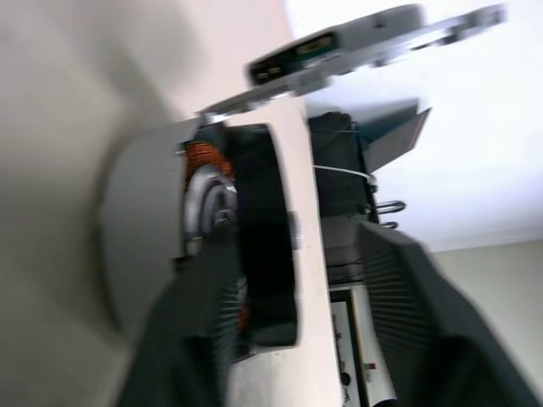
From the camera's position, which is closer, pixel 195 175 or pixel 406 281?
pixel 406 281

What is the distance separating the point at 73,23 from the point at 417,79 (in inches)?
36.18

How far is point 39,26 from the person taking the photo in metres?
0.091

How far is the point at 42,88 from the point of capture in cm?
8.9

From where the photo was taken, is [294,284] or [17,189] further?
[294,284]

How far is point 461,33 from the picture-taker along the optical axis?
0.257 feet

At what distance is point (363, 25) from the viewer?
0.272 ft

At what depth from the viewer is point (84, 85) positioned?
10.4cm

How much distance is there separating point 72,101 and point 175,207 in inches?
1.86

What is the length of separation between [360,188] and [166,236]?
86.6 centimetres

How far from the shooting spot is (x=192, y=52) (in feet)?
0.611

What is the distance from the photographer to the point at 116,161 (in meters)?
0.112

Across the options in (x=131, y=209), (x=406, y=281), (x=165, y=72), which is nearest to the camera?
(x=406, y=281)

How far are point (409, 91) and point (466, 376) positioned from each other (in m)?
0.964

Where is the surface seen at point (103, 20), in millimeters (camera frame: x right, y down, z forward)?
(-60, -66, 117)

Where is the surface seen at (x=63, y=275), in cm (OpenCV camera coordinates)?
(-5.4, 1.8, 8.5)

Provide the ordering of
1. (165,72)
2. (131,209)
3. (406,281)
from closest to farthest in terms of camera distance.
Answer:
(406,281) < (131,209) < (165,72)

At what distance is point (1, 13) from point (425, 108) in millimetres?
1040

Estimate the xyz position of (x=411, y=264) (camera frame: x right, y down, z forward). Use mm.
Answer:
(31, 13, 73)

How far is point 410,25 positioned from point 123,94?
9.8 centimetres

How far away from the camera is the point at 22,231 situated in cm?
7.7

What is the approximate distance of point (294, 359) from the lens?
0.973 feet
